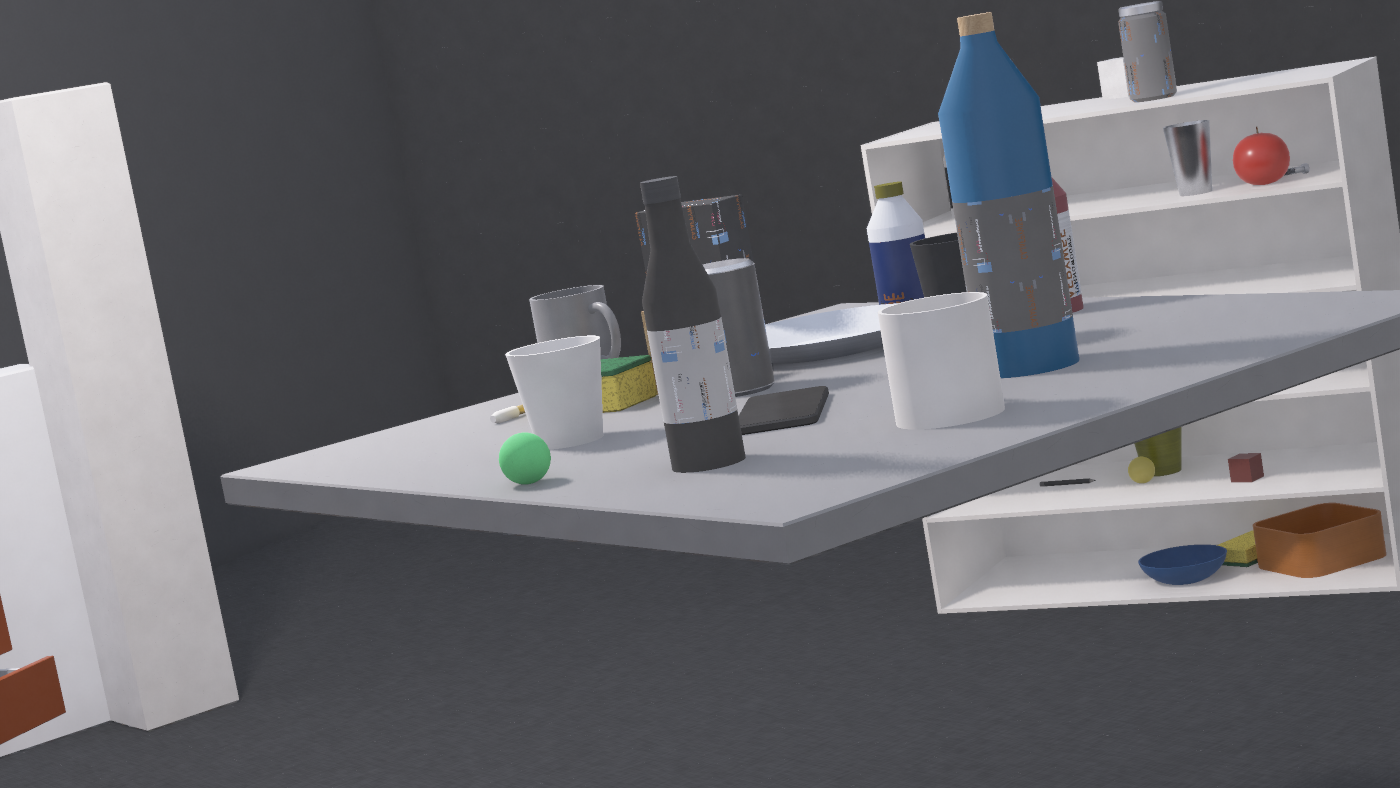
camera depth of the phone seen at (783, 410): 2.14 m.
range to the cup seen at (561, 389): 2.18 m.
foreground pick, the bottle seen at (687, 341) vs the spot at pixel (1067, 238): The bottle seen at (687, 341).
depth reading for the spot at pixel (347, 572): 5.19 m.
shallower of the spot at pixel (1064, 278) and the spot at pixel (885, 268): The spot at pixel (1064, 278).
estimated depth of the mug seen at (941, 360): 1.96 m.
